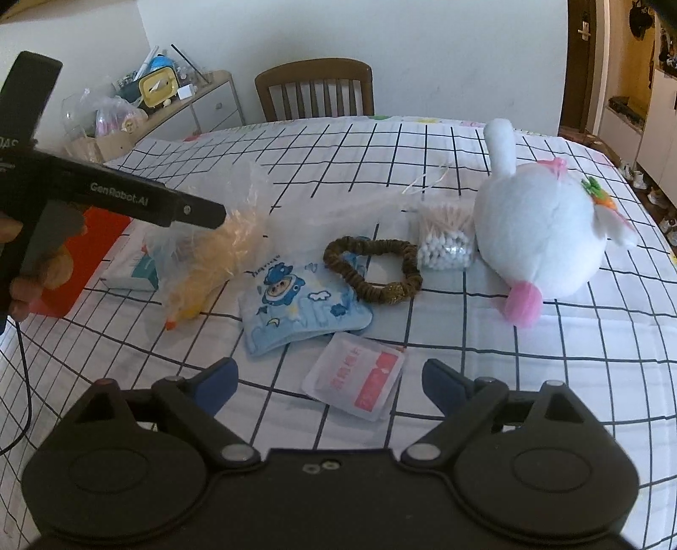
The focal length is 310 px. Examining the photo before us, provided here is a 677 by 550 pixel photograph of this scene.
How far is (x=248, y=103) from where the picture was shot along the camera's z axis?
3.620 ft

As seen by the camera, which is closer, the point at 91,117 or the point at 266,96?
the point at 91,117

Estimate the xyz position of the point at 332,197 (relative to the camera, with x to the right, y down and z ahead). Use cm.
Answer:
(0.0, -9.6, 32.4)

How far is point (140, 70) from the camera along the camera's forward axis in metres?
0.810

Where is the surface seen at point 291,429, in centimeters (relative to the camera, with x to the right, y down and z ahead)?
(-2.4, 8.4, 17.4)

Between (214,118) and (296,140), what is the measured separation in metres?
0.758

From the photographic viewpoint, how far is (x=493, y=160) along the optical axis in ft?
0.607

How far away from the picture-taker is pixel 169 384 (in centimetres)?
8.2

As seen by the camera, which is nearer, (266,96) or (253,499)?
(253,499)

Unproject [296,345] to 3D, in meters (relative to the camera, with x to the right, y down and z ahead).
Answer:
(-0.024, 0.038, 0.211)

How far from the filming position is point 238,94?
107.3cm

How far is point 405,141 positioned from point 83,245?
0.446 metres

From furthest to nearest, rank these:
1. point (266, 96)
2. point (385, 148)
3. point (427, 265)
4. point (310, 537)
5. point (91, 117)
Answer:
point (266, 96)
point (91, 117)
point (385, 148)
point (427, 265)
point (310, 537)

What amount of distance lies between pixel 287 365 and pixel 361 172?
0.245 m

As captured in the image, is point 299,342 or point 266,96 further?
point 266,96

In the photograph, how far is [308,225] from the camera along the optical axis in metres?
0.293

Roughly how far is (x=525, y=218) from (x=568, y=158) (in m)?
0.307

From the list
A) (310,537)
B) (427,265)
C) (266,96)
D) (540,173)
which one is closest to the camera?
(310,537)

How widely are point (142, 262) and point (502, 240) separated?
314mm

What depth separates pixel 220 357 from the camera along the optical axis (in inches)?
8.44

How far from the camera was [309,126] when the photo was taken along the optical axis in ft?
1.548

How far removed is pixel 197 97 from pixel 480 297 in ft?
3.519

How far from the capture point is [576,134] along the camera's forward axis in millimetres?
1869
